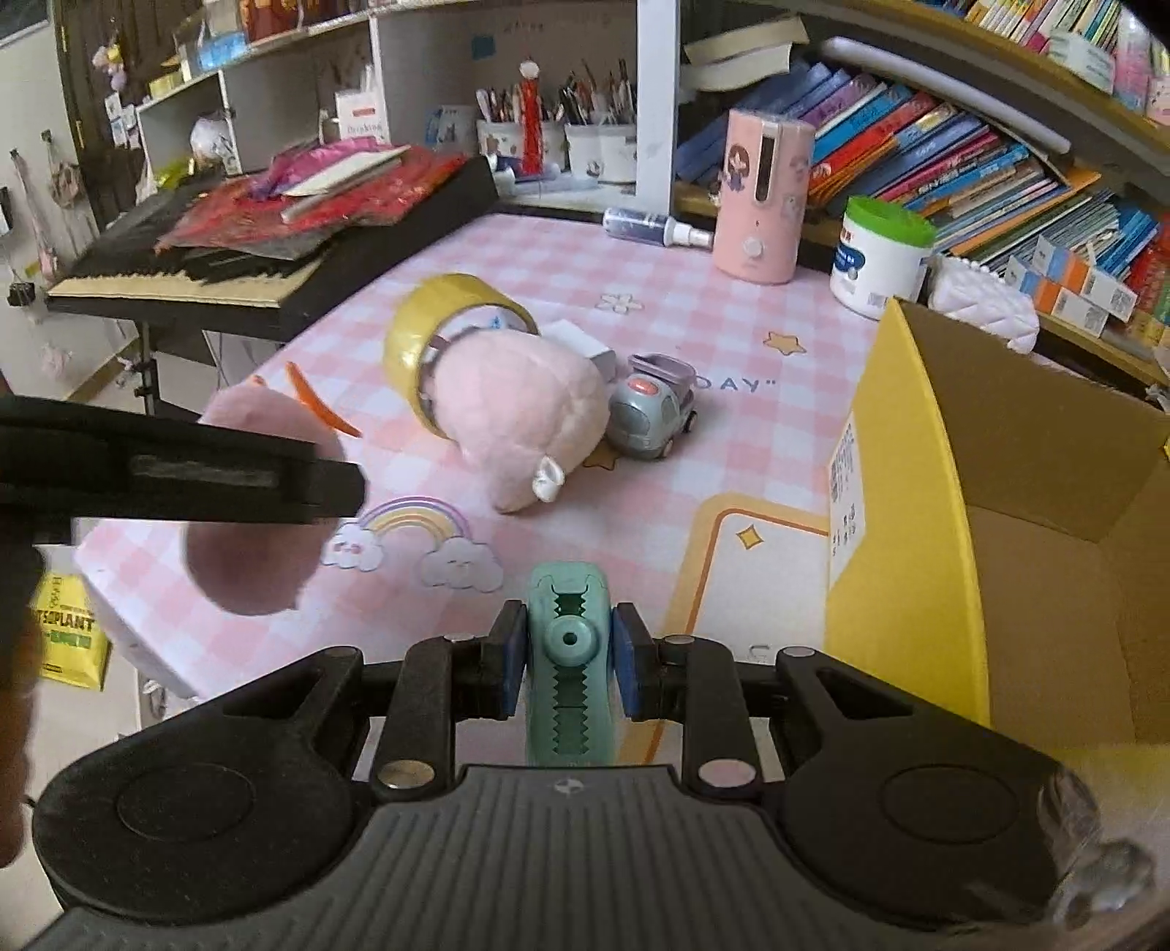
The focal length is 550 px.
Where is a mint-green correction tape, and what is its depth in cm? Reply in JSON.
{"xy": [570, 721], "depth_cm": 11.4}
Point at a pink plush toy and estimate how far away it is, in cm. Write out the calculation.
Position in the image: (521, 404)
Edges: (461, 449), (588, 360)
Span in the image = sqrt((588 - 461)**2 + (449 - 360)**2) = 155 px
Physical span ~ 7.8 cm
Distance = focal length * physical span / span in the image = 550 * 7.8 / 155 = 27.7 cm
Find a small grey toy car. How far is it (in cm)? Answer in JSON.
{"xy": [651, 404], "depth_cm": 29.8}
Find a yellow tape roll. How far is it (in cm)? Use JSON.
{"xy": [440, 298], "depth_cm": 28.5}
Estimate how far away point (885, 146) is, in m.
0.454
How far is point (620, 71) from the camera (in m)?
0.660
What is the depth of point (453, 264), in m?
0.531
